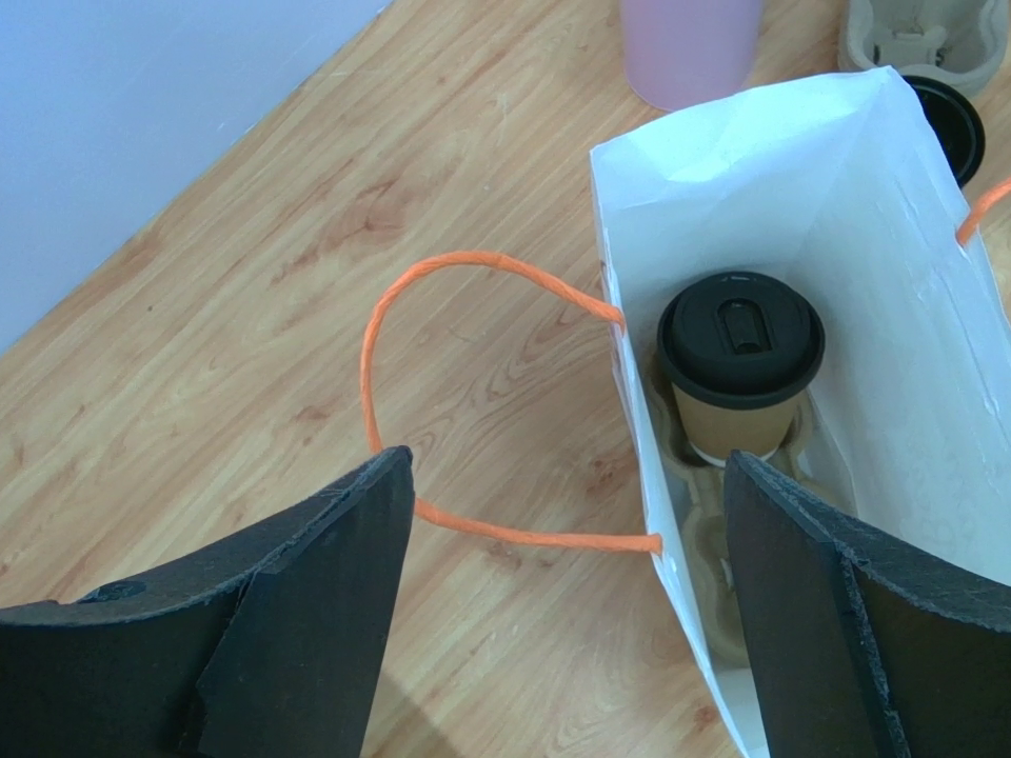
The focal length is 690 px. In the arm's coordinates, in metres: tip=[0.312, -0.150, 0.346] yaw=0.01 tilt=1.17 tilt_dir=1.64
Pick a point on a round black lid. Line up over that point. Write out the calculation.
Round black lid: at (740, 324)
Spot straight below the gripper: (641, 553)
Gap right in the image ≈ 0.062 m
Gap up in the image ≈ 0.111 m
Image right, in the arm's axes = (cos(yaw), sin(yaw)) = (cos(0.01), sin(0.01)) = (1.000, 0.010)
Image up, in the arm's axes = (-sin(yaw), cos(yaw)) = (-0.010, 1.000)
Move = gap right × image right + gap up × image up = 0.062 × (1.000, 0.010) + 0.111 × (-0.010, 1.000) = (0.061, 0.112) m
New position = tip + move = (0.312, -0.150) + (0.061, 0.112) = (0.373, -0.038) m
Distance to move = √(0.061² + 0.112²) = 0.128 m
Lined up to begin with (within 0.02 m)? 0.128 ≥ 0.02, so no
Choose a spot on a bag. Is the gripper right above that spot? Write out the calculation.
Bag: at (787, 182)
Spot straight below the gripper: (641, 553)
Gap right in the image ≈ 0.077 m
Gap up in the image ≈ 0.144 m
Image right, in the arm's axes = (cos(yaw), sin(yaw)) = (cos(0.01), sin(0.01)) = (1.000, 0.010)
Image up, in the arm's axes = (-sin(yaw), cos(yaw)) = (-0.010, 1.000)
Move = gap right × image right + gap up × image up = 0.077 × (1.000, 0.010) + 0.144 × (-0.010, 1.000) = (0.076, 0.145) m
New position = tip + move = (0.312, -0.150) + (0.076, 0.145) = (0.388, -0.005) m
Distance to move = √(0.076² + 0.145²) = 0.164 m
Lined up (within 0.02 m)? 0.164 ≥ 0.02, so no
